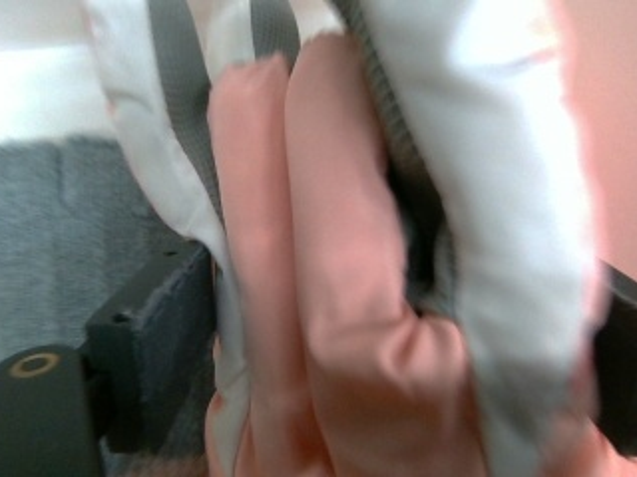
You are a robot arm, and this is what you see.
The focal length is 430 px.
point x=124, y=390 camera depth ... 2.7 in
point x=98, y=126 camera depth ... 6.4 in
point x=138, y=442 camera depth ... 2.7 in
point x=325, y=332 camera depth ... 2.8 in
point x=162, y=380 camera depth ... 2.9 in
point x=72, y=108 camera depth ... 6.4 in
